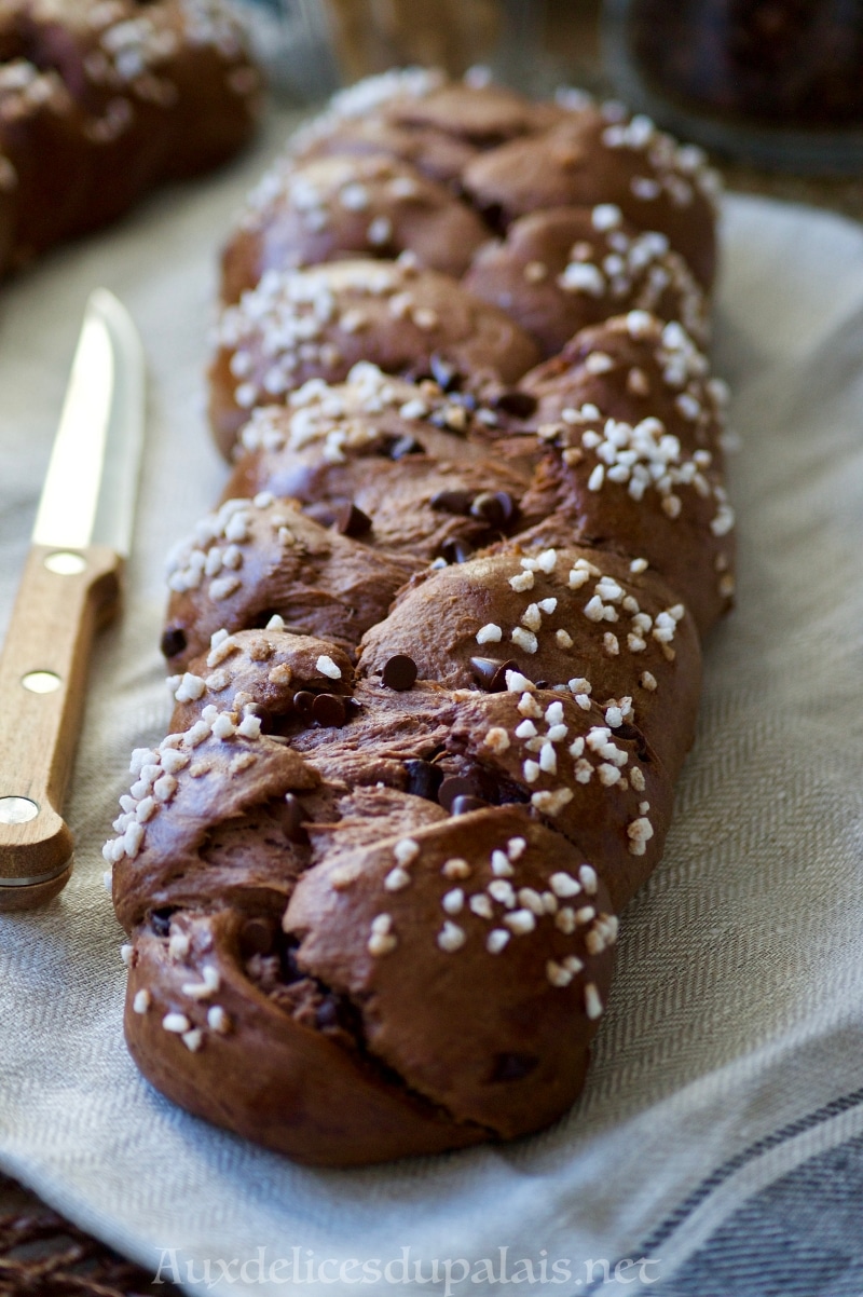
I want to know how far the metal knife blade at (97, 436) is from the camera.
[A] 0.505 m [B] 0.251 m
[A]
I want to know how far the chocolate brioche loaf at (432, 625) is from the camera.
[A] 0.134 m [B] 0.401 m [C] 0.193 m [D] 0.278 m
[B]
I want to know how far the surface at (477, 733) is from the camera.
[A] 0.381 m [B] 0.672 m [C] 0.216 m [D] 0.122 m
[A]
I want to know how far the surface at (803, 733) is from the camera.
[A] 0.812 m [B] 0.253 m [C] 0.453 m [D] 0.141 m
[C]
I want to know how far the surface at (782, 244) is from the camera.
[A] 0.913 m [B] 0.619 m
[B]
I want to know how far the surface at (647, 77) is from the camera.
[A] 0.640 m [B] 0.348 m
[A]
